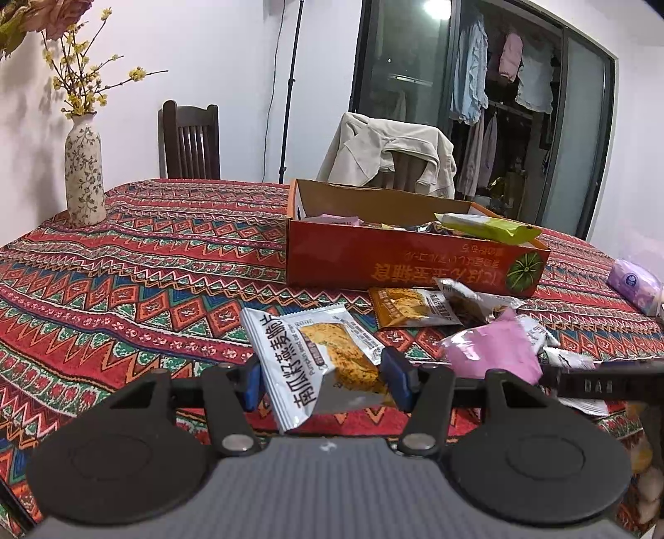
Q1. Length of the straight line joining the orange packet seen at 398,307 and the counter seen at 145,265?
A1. About 282 mm

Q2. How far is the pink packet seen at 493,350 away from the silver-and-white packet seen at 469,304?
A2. About 82 mm

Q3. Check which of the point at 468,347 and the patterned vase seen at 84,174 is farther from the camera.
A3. The patterned vase seen at 84,174

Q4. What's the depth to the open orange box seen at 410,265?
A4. About 312 mm

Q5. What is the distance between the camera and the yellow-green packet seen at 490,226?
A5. About 314 mm

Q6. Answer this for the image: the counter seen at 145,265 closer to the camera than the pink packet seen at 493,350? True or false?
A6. False

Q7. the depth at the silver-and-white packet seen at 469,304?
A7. About 282 mm

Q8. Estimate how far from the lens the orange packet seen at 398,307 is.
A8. About 282 mm

